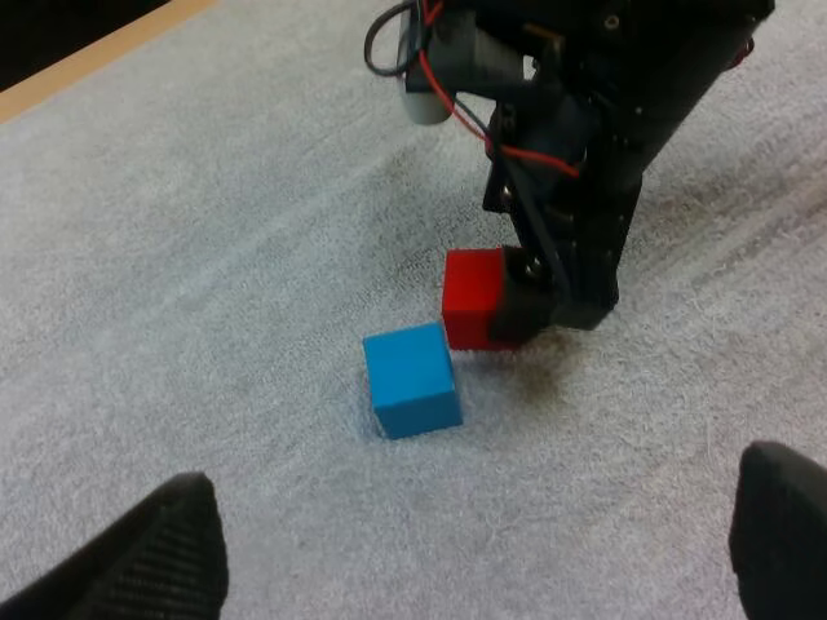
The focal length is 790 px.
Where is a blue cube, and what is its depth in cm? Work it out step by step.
Location: (411, 380)
Edge pixels: (399, 329), (422, 432)
Size in the image = √((422 - 399)² + (432 - 329)²) = 106 px
True size ≈ 5.2 cm
Distance from the camera = focal length · true size / size in the image = 790 · 5.2 / 106 = 38.8 cm
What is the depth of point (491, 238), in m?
0.45
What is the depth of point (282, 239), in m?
0.47
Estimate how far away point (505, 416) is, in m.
0.39
